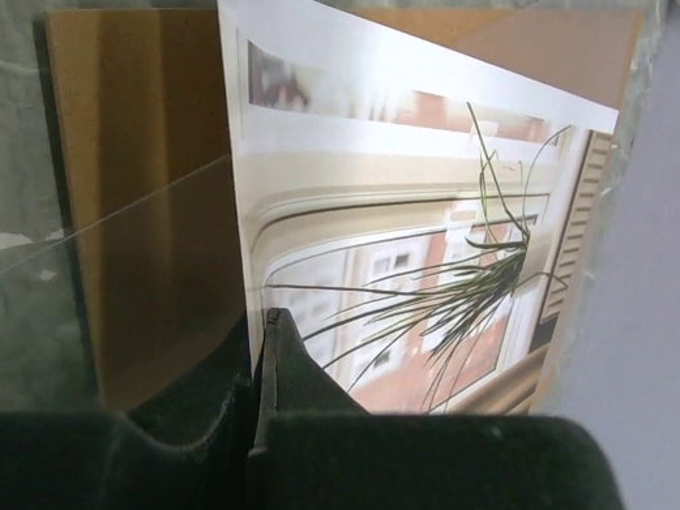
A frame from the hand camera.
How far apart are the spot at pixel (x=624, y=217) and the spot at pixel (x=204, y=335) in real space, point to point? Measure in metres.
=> Roughly 0.474 metres
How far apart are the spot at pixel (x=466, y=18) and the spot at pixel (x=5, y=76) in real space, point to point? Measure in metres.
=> Roughly 0.171 metres
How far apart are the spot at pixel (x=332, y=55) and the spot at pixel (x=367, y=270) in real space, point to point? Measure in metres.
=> Roughly 0.080 metres
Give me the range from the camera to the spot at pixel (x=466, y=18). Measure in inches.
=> Roughly 8.5 inches
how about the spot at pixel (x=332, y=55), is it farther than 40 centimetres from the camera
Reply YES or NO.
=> NO
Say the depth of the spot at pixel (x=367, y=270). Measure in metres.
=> Roughly 0.209 metres
